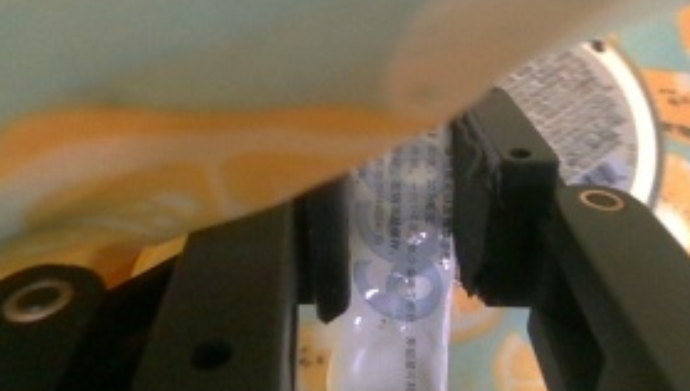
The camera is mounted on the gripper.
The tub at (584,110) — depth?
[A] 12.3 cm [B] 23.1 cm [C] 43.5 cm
A
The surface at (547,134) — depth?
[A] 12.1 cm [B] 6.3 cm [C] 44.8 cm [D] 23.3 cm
A
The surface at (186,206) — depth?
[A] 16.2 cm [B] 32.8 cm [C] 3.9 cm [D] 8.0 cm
D
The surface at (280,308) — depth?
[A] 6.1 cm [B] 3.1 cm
A
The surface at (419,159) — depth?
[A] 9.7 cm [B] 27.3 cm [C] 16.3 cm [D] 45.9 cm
A
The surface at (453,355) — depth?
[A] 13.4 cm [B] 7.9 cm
A
